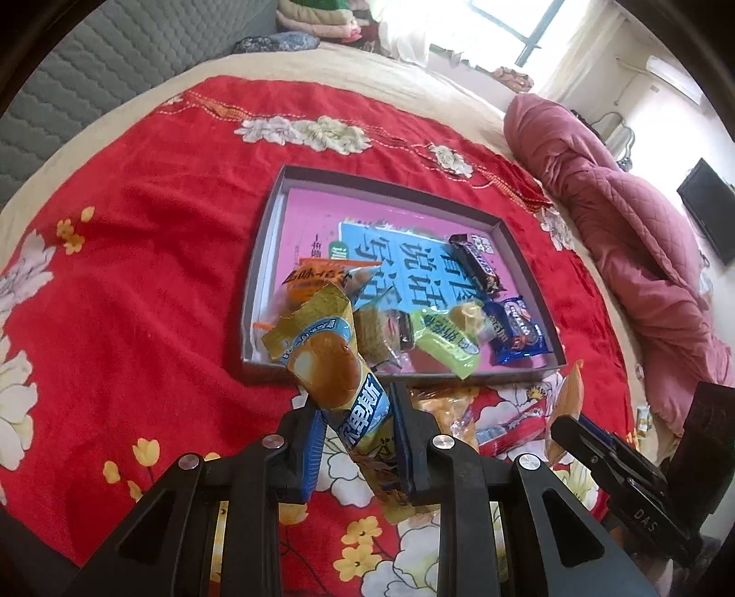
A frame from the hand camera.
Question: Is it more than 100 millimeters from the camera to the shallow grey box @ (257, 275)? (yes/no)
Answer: yes

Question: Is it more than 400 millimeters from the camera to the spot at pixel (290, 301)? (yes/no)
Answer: no

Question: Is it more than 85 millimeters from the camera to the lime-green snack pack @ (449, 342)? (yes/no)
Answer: yes

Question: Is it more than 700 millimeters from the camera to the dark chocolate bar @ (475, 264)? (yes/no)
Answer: no

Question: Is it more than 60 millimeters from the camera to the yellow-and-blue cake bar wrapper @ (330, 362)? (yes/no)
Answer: yes

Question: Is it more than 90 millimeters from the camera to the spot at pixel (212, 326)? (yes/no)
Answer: yes

